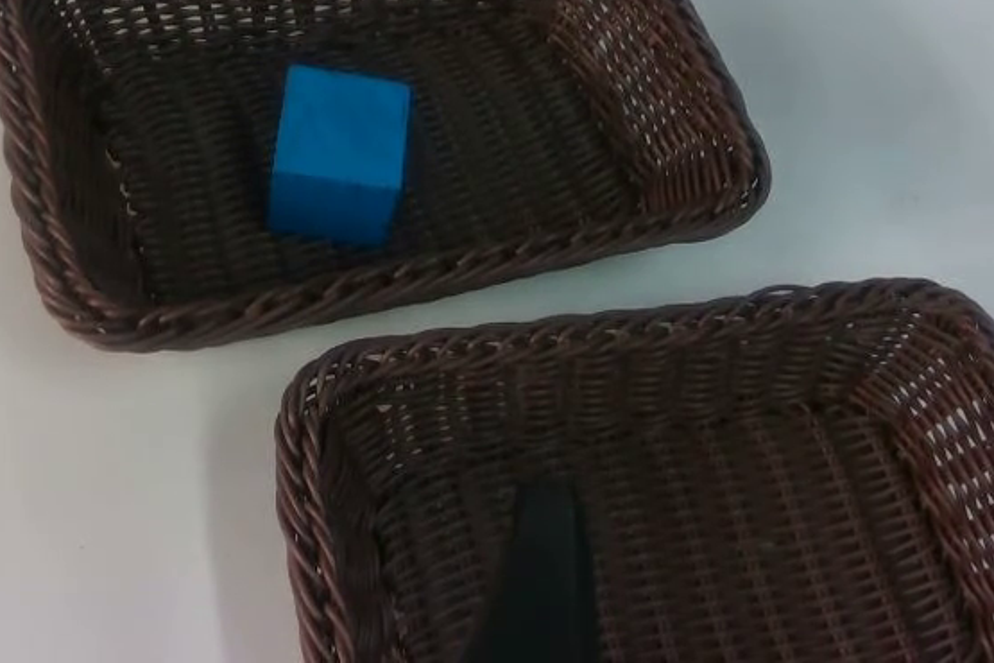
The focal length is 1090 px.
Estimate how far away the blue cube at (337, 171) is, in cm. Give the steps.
Real size ≈ 6.7 cm
Edges: (327, 236), (353, 73)
Size in pixels = √((353 - 327)² + (236 - 73)²) = 165 px
Distance from the camera = focal length × real size / size in pixels = 1090 × 6.7 / 165 = 44.3 cm
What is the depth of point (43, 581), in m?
0.39
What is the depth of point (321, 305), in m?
0.38
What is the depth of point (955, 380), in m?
0.45
